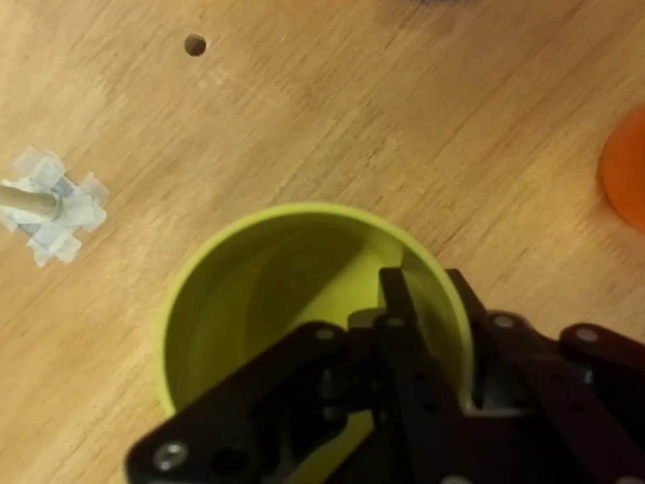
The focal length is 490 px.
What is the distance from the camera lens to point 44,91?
0.226 meters

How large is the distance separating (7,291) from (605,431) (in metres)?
0.247

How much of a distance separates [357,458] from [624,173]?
0.532 ft

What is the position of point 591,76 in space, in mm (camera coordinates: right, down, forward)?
(116, -71, 211)

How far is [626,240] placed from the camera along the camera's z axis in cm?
21.5

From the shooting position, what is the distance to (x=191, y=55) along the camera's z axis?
8.69 inches

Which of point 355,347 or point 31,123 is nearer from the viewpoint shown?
point 355,347

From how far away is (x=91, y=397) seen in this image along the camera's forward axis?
235 millimetres

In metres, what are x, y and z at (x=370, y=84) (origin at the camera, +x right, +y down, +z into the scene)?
(0.021, -0.069, 0.217)

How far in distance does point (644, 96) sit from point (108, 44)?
236 millimetres

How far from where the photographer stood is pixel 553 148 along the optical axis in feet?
0.702

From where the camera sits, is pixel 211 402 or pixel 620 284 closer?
pixel 211 402

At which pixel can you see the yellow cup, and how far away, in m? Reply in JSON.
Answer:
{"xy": [281, 288], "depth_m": 0.198}

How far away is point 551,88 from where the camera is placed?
8.35 inches

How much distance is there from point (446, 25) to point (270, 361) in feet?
0.564

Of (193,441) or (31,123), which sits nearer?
(193,441)

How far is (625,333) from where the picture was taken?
0.217m

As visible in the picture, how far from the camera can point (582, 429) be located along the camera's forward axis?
8.0 cm
